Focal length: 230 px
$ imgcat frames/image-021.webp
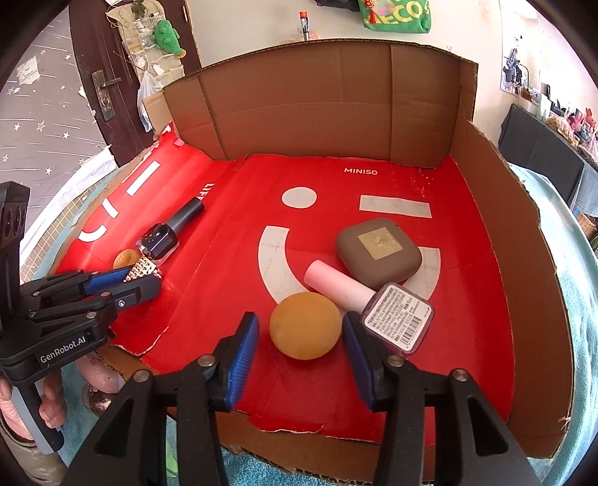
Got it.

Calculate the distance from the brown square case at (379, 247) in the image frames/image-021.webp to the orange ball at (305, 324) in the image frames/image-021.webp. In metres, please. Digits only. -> 0.066
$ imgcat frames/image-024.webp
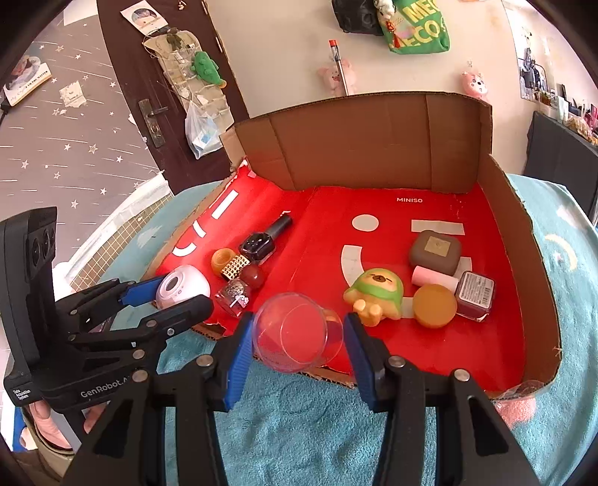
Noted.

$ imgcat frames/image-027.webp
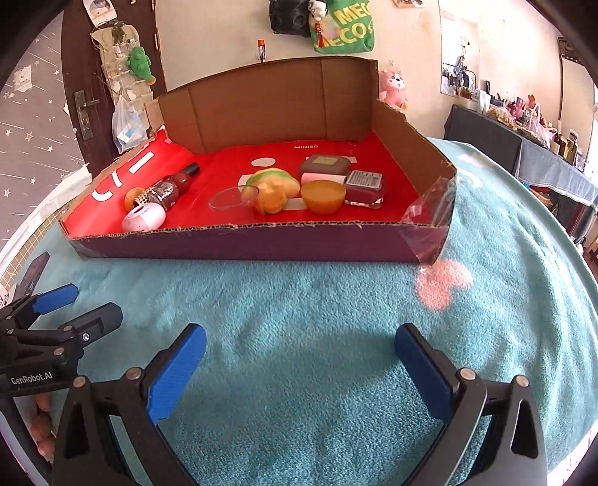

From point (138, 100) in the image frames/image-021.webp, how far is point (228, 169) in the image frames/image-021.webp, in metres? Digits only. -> 0.985
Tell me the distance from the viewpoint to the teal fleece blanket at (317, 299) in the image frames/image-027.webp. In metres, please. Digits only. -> 0.134
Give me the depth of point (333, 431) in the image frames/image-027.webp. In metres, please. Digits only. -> 0.081
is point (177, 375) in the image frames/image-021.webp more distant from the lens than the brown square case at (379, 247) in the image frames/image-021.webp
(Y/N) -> N
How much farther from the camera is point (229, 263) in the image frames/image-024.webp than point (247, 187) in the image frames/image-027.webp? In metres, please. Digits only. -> 0.078
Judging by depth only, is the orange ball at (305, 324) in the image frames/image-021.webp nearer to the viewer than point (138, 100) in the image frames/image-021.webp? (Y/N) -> Y
